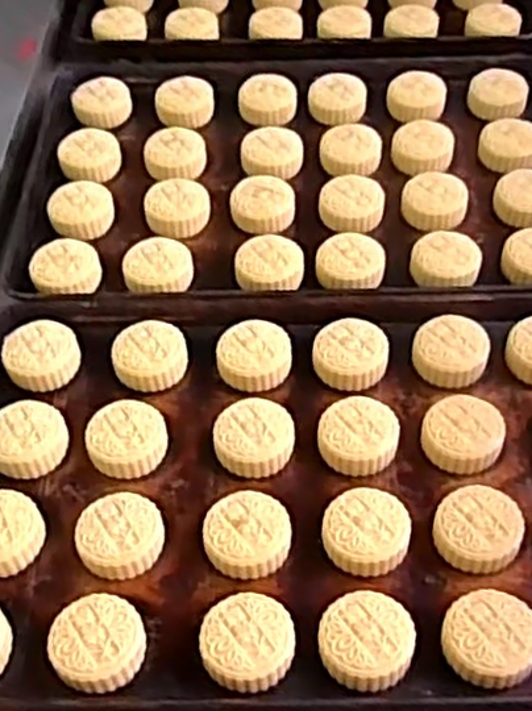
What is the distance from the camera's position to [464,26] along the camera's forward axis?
113.2 cm

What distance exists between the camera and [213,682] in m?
0.581

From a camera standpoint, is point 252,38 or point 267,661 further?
point 252,38

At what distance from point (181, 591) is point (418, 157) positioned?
0.573 metres

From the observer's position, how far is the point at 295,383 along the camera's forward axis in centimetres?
77.8

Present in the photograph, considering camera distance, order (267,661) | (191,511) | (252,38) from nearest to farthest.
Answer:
(267,661), (191,511), (252,38)

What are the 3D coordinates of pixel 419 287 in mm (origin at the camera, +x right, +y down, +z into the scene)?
(151, -62, 835)

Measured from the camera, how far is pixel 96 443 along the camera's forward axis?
0.709 m

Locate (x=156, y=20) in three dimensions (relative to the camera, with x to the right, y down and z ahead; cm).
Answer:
(-14.4, -43.5, 118.9)

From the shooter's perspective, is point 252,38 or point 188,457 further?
point 252,38

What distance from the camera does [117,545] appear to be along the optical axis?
24.94 inches

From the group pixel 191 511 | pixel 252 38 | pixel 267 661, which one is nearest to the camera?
pixel 267 661

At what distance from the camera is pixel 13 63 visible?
1159 millimetres

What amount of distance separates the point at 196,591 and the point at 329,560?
0.348ft

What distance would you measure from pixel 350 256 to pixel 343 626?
1.275ft

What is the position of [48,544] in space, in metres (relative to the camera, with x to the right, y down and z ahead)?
(-0.176, 0.156, 0.672)

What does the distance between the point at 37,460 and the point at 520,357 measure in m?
0.435

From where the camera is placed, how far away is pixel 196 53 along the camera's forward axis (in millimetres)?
1135

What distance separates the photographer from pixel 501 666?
552mm

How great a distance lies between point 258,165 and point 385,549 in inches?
19.64

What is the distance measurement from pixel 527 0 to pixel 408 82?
22.7cm

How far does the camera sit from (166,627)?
0.614 m
